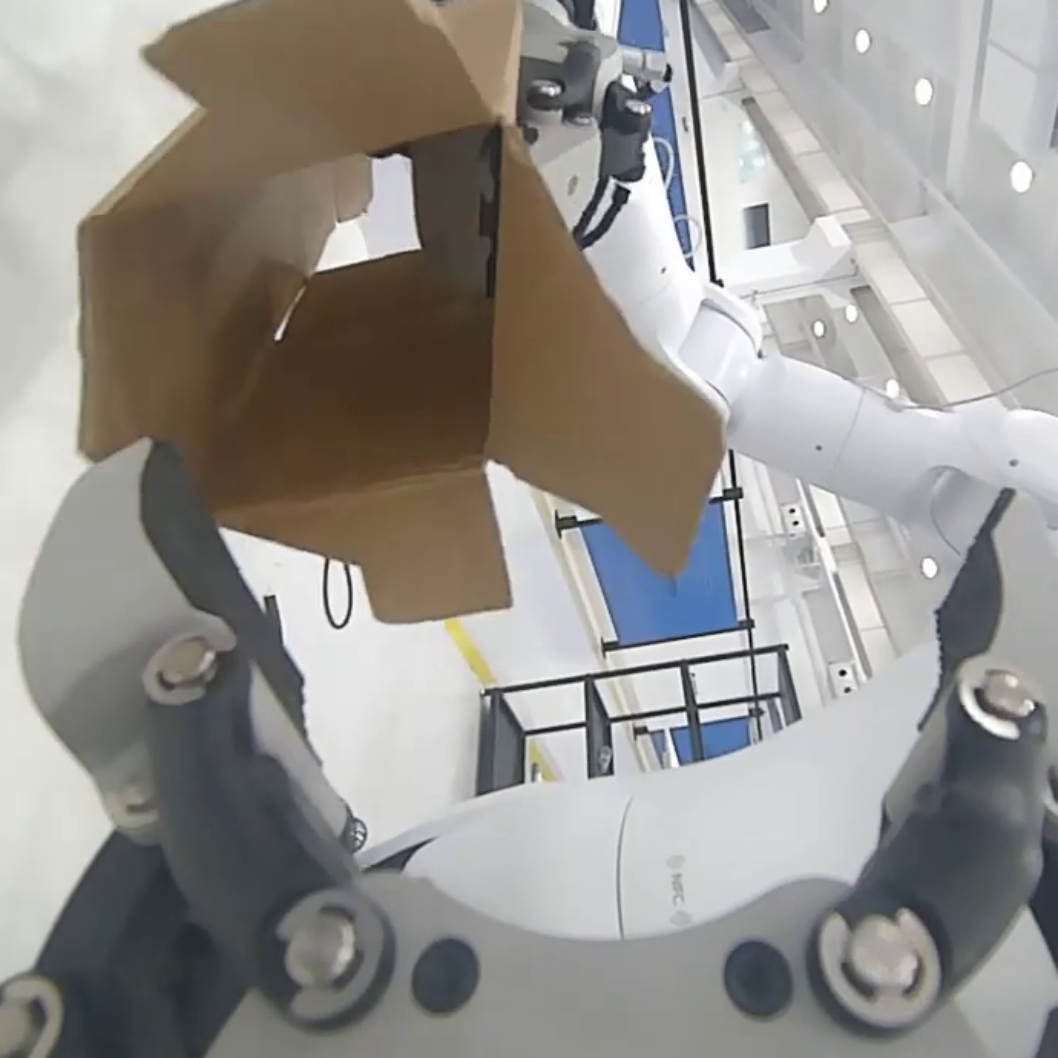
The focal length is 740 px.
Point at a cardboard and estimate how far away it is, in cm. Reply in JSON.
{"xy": [336, 411], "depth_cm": 19.5}
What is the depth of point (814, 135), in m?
6.60
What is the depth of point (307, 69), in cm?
9.5
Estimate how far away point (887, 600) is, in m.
5.57
